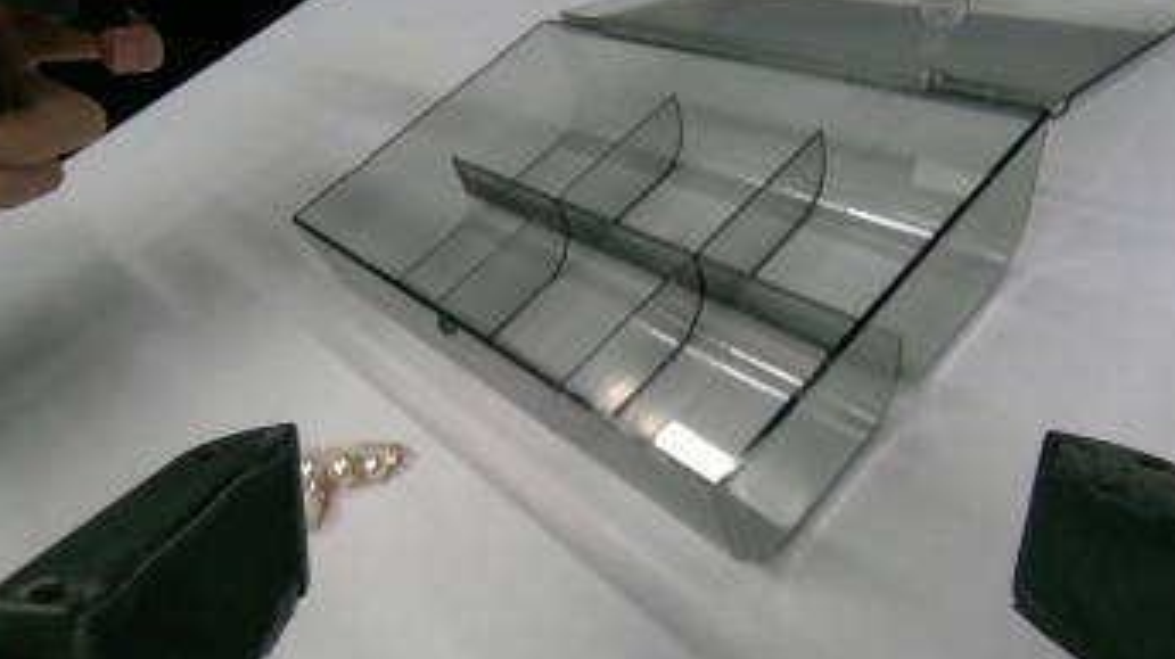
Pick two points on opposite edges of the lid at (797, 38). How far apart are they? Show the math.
Physical size: about 17.3 cm
Edges: (598, 29), (1141, 54)
Size in the image = sqrt((1141 - 598)^2 + (54 - 29)^2) = 544 px
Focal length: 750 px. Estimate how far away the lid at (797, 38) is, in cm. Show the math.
Depth = focal length * physical size / size in the image = 750 * 17.3 / 544 = 23.9 cm
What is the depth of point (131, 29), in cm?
25.4
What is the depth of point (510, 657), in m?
0.18
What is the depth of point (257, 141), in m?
0.40
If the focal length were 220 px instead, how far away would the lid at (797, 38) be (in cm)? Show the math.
Depth = focal length * physical size / size in the image = 220 * 17.3 / 544 = 7.0 cm
